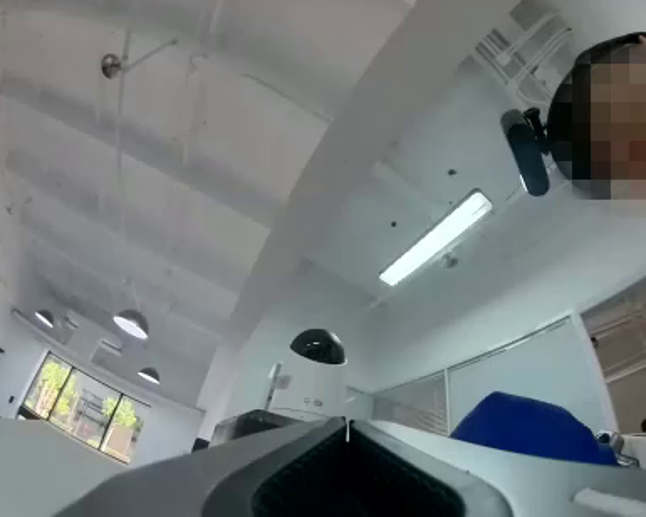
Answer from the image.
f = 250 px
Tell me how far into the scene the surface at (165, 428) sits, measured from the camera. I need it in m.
4.70 m
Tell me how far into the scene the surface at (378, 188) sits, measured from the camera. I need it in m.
2.62 m
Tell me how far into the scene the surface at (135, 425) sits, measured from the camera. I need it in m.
4.50 m
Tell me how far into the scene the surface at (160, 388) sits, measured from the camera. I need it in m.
5.15 m
